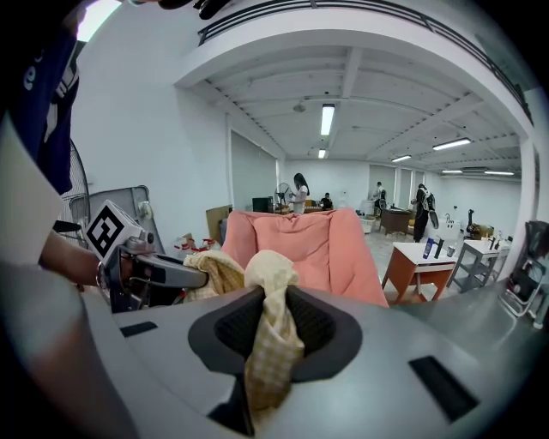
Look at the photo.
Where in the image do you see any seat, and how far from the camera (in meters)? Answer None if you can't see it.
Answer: 309,244, 0.59 meters
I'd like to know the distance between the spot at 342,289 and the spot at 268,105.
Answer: 3.01 meters
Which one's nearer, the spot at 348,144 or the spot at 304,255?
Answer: the spot at 304,255
